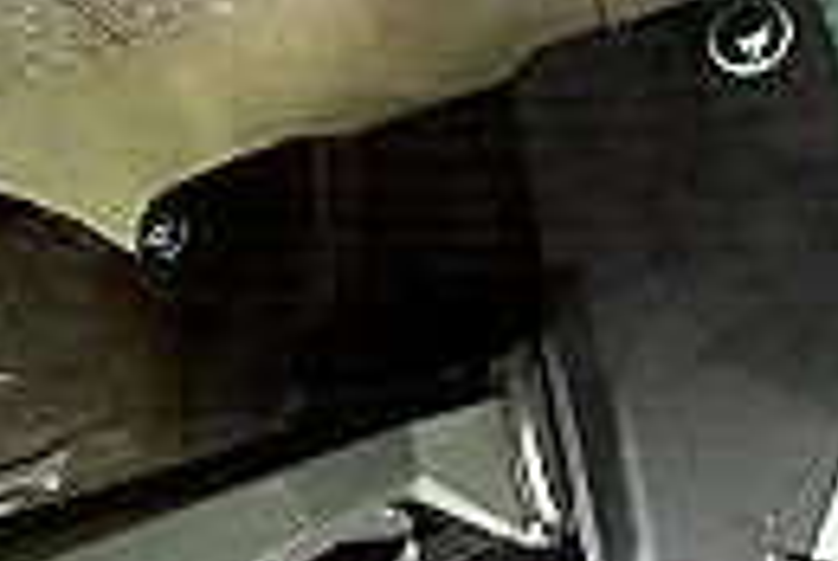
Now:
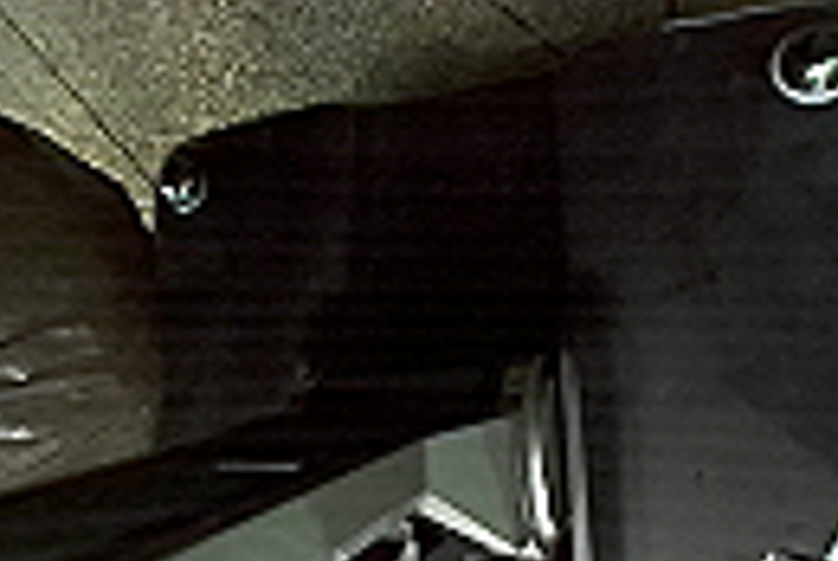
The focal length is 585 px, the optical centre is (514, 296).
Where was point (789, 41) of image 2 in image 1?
[723, 18]
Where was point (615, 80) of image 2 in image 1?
[565, 79]
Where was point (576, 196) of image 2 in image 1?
[542, 192]
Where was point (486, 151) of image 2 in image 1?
[452, 162]
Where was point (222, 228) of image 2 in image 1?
[205, 272]
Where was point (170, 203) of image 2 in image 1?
[154, 249]
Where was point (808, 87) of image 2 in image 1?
[746, 58]
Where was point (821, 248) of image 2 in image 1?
[780, 207]
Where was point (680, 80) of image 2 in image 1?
[625, 70]
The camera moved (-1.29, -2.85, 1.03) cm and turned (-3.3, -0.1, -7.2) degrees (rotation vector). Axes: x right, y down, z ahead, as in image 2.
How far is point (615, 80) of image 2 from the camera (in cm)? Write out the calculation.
Same point in image 1: (565, 79)
Lens distortion: small
Without the rotation = (565, 79) rotated by (3.3, 0.1, 7.2) degrees = (597, 48)
Disparity in y = 48 - 80 = -32 px
Pixels from centre = 48 - 296 = -248 px
Depth = (focal length * move down - pixels from centre * move ahead) / disparity = (585 * (-2.85) - (-248) * 1.03) / (-32) = (-1667.25 - (-255.44)) / (-32) = -1411.81 / (-32) = 44.1 cm
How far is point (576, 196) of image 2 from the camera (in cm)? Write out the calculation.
Same point in image 1: (542, 192)
Lens distortion: small
Without the rotation = (542, 192) rotated by (3.3, 0.1, 7.2) degrees = (558, 161)
Disparity in y = 161 - 196 = -35 px
Pixels from centre = 161 - 296 = -135 px
Depth = (focal length * move down - pixels from centre * move ahead) / disparity = (585 * (-2.85) - (-135) * 1.03) / (-35) = (-1667.25 - (-139.05)) / (-35) = -1528.2 / (-35) = 43.7 cm
